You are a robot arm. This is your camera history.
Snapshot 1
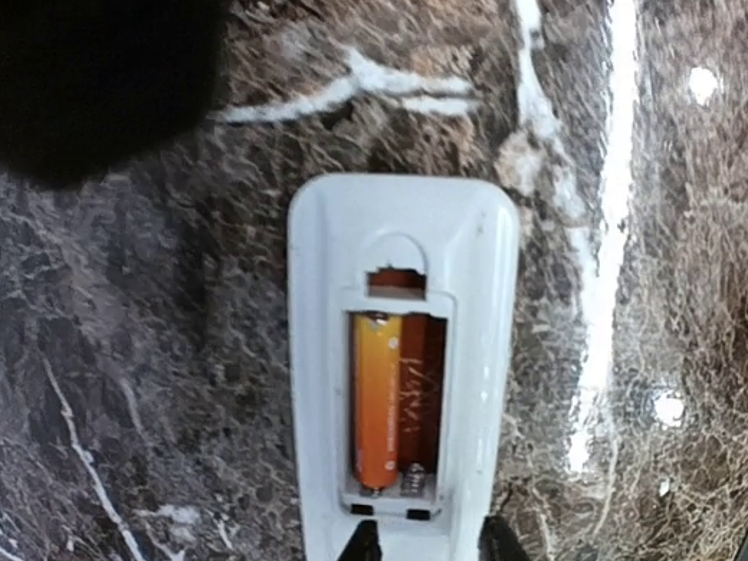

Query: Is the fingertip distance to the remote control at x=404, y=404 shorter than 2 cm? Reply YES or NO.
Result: NO.
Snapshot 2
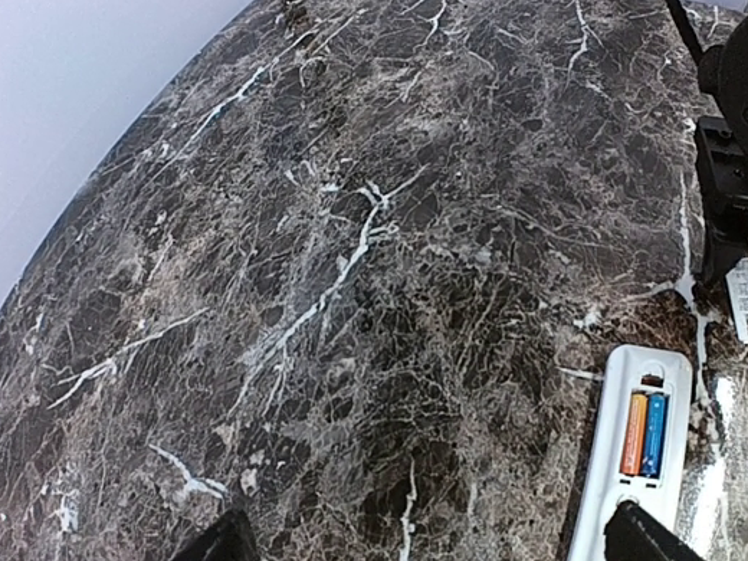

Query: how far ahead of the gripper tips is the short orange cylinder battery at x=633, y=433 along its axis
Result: 11.0 cm.
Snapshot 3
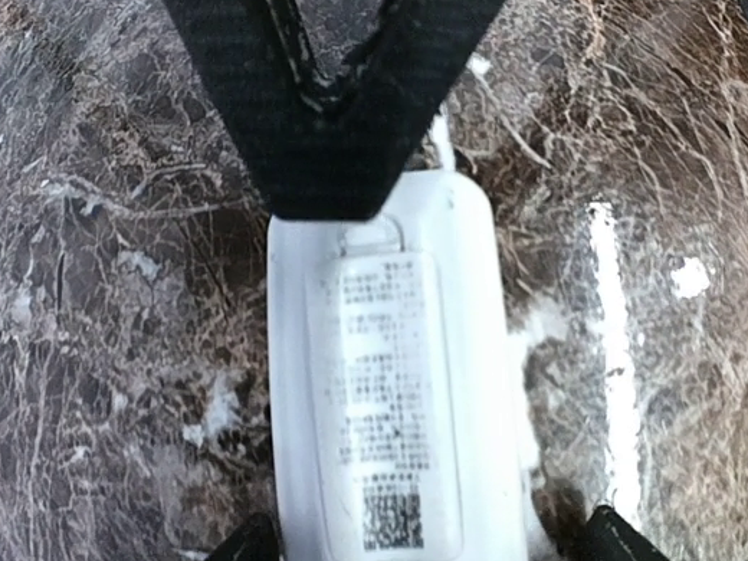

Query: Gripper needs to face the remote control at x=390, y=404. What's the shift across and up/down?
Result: Left 0.8 cm, up 3.3 cm.
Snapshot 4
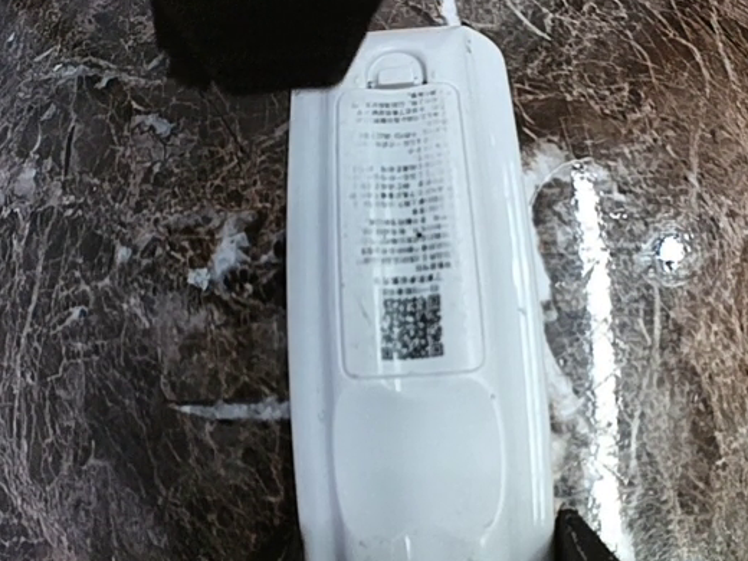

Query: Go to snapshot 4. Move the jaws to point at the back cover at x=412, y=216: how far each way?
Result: Left 0.4 cm, up 6.2 cm.
